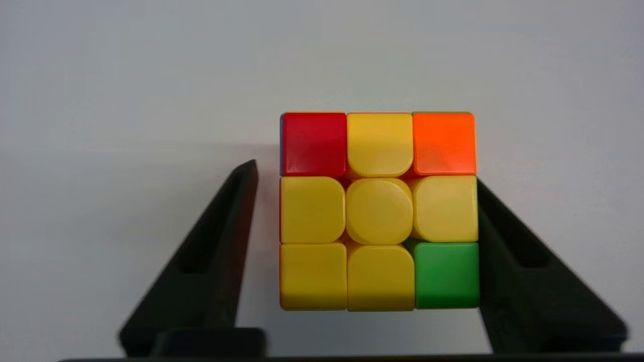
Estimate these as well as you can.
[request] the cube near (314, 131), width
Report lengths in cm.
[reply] 1.9 cm
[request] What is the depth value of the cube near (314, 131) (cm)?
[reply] 9.6 cm
